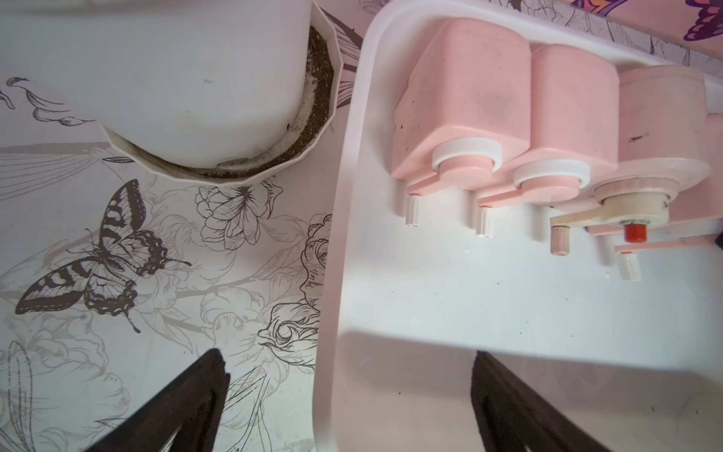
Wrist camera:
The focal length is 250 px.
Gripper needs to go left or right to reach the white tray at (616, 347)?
Right

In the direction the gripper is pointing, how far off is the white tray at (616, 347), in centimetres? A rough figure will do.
About 8 centimetres

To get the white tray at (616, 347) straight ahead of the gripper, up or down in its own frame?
Down

